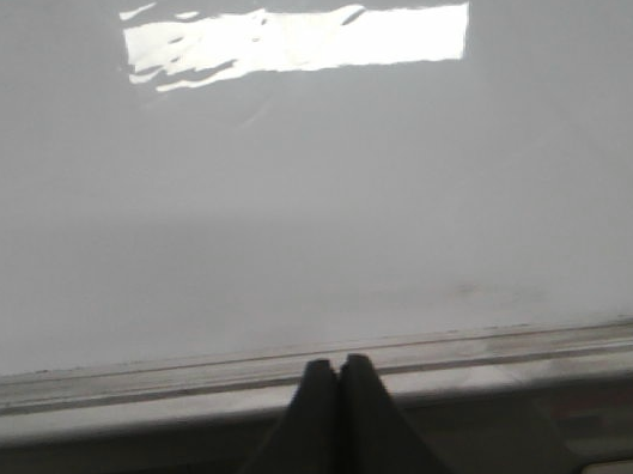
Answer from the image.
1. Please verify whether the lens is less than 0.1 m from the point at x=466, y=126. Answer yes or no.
No
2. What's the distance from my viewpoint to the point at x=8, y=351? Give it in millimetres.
It's about 187 mm away.
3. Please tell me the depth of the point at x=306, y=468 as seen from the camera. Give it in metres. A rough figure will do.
0.08 m.
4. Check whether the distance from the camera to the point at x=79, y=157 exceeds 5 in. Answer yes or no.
Yes
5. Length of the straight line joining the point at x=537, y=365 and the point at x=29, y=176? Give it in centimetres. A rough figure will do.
I get 16 cm.
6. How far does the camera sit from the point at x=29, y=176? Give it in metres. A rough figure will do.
Looks like 0.18 m.
